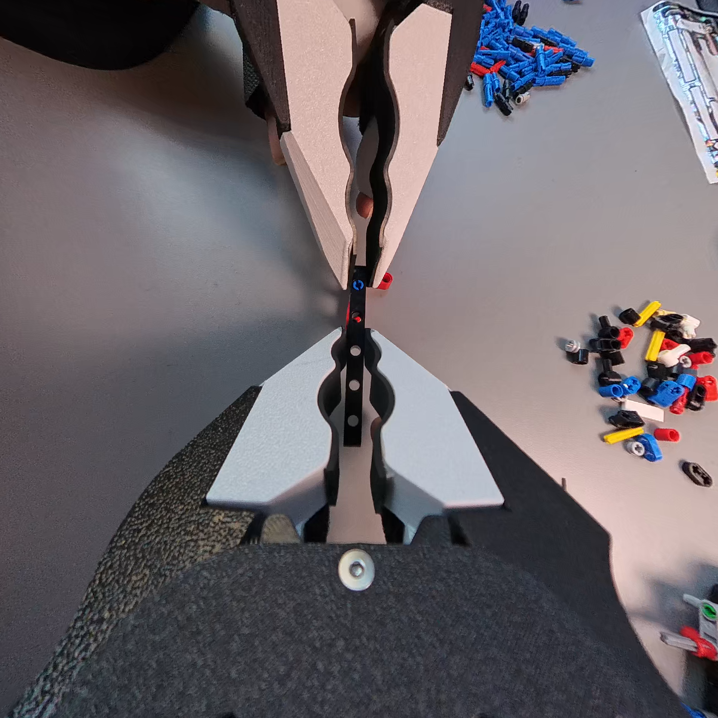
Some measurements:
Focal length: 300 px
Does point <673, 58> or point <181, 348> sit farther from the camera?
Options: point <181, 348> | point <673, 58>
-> point <673, 58>
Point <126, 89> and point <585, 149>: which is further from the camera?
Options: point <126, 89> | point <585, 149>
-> point <585, 149>
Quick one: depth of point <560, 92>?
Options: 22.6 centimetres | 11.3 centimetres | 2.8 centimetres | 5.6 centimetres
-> 22.6 centimetres
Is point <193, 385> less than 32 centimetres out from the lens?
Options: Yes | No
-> Yes
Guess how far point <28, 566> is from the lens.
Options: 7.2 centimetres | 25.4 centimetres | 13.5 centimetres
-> 13.5 centimetres
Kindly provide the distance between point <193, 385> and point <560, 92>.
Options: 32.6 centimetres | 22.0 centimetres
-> 32.6 centimetres
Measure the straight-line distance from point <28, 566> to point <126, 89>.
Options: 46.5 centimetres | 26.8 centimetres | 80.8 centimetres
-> 26.8 centimetres
